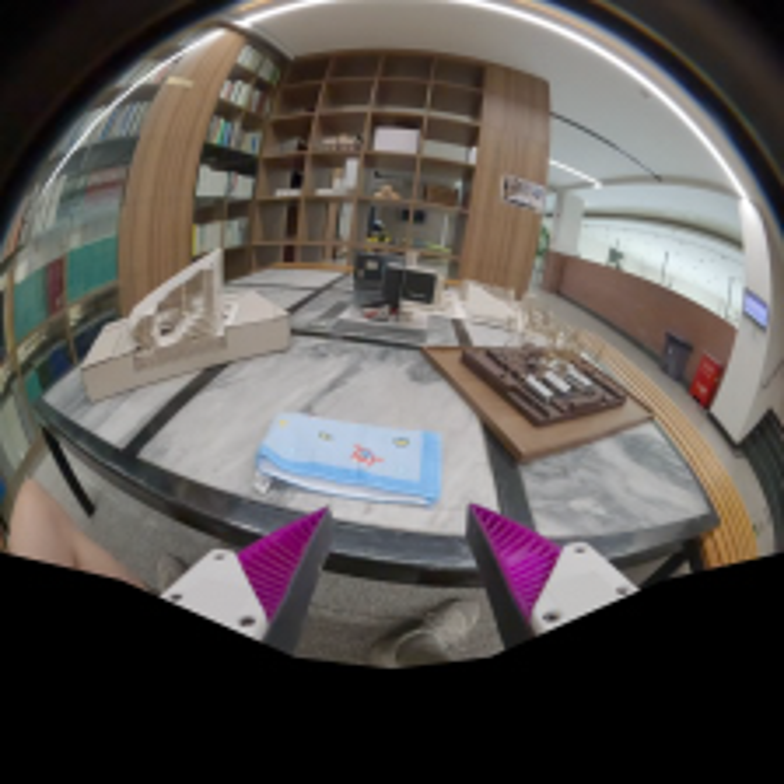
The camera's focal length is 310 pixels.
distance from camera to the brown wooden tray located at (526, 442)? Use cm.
49.7 cm
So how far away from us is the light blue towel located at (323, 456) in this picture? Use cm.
39.9 cm
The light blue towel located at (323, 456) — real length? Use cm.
23.8 cm
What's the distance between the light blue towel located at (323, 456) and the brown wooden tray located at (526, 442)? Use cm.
34.2 cm
